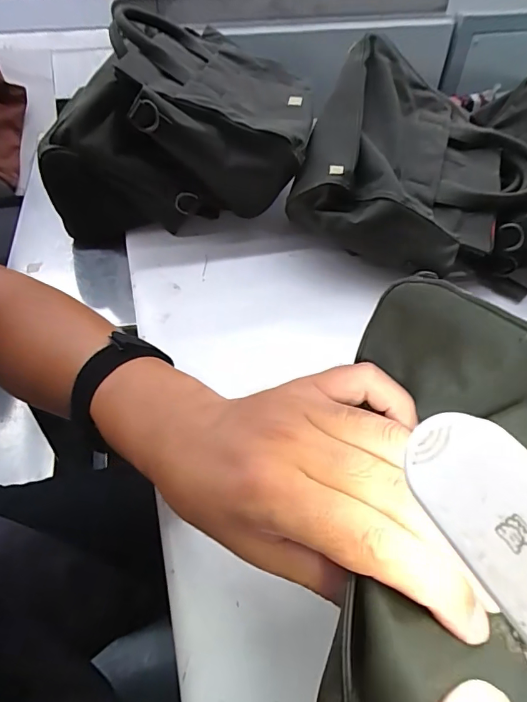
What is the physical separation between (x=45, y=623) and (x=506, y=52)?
1.525m

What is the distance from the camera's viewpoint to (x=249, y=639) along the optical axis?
29.5 cm

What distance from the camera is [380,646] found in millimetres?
168

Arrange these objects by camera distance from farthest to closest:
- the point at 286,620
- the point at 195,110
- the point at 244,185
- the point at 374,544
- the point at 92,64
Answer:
1. the point at 92,64
2. the point at 244,185
3. the point at 195,110
4. the point at 286,620
5. the point at 374,544

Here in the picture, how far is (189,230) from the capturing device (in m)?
0.557

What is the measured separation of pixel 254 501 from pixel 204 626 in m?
0.167

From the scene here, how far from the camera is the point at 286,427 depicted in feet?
0.638

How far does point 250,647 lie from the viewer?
29.2cm

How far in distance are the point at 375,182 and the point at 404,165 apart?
0.054m

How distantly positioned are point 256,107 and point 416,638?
0.521m

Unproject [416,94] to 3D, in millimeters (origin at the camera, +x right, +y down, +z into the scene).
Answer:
(187, -315, 553)

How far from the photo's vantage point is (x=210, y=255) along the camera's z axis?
0.538 metres

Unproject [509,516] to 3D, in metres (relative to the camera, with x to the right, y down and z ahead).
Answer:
(0.048, 0.032, 0.093)

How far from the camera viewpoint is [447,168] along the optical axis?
506 millimetres

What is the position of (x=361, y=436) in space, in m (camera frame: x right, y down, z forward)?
(0.040, 0.034, 0.189)

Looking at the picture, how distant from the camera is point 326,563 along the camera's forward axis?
20.3 cm

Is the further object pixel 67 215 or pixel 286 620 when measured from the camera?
pixel 67 215

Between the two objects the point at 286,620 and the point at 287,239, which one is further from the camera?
the point at 287,239

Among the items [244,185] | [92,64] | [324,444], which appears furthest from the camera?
[92,64]

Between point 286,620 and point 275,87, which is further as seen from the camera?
point 275,87

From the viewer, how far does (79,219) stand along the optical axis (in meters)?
0.551

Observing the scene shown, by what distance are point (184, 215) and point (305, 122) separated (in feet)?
0.570

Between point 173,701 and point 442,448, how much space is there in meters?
1.032
